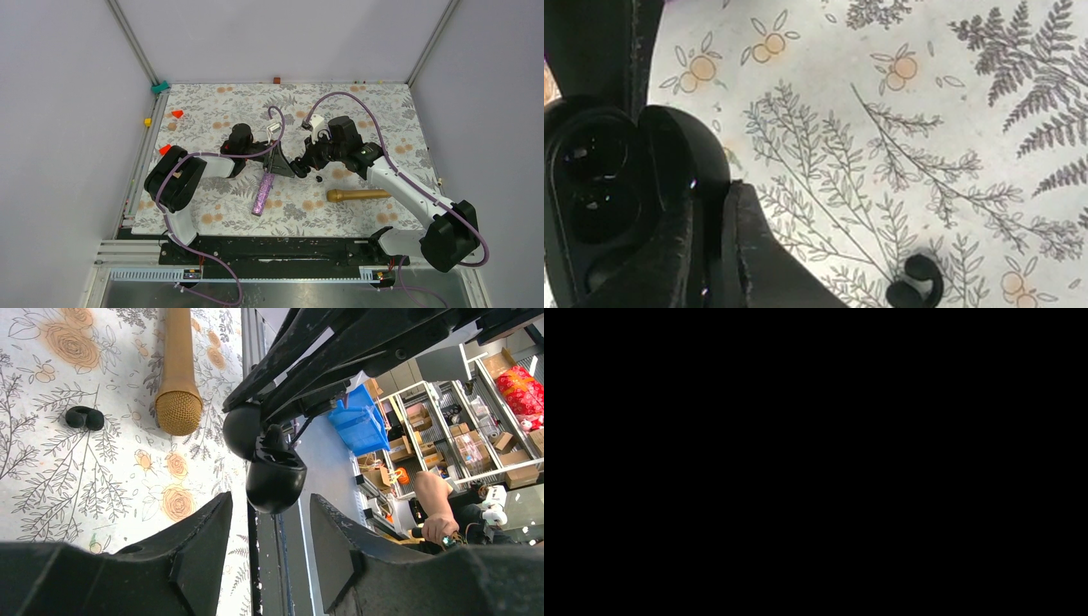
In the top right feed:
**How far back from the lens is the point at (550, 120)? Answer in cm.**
~14.5 cm.

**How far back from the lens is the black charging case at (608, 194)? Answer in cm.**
~14.5 cm.

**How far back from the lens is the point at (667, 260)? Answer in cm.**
~9.6 cm.

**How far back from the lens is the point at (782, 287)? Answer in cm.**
~8.7 cm.

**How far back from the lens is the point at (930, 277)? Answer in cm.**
~30.0 cm.

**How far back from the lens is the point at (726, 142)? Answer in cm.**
~31.2 cm.

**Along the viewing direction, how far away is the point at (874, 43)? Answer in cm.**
~30.7 cm.

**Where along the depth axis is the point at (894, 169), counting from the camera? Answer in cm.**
~30.8 cm.

